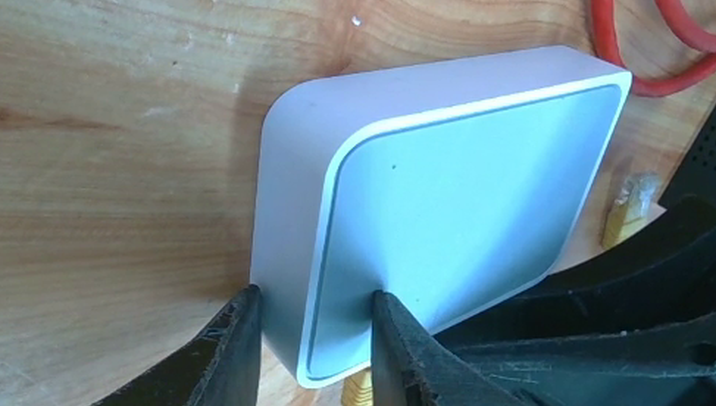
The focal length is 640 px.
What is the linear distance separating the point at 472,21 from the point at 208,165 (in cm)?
7.4

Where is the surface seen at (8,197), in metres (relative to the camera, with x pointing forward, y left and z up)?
(0.102, 0.058, 0.001)

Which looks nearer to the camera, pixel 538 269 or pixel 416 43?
pixel 416 43

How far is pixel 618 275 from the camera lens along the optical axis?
20.0 cm

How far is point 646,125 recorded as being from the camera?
0.252m

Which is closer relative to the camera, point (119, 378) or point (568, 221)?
point (119, 378)

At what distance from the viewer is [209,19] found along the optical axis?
0.363 feet

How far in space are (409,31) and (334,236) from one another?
0.167 feet

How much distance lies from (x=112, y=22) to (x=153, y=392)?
0.190 feet

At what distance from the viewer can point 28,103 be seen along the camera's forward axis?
0.319 feet

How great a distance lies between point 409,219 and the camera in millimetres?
140

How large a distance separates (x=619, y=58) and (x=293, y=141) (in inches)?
4.87

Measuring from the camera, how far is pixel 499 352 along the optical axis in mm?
167

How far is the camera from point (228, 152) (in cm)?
12.8

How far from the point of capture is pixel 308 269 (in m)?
0.128

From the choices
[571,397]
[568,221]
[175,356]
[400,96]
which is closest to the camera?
[175,356]

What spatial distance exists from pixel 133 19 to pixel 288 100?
0.110ft

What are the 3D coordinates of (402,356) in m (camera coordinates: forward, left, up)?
(0.100, -0.007, -0.024)

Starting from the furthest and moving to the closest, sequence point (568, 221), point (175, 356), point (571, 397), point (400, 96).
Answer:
point (568, 221) > point (571, 397) > point (400, 96) > point (175, 356)

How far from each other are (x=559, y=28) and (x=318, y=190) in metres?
0.100

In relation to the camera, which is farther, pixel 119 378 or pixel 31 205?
pixel 119 378

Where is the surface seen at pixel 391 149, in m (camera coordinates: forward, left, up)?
(0.124, -0.006, 0.010)

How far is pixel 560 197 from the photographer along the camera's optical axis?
0.598ft
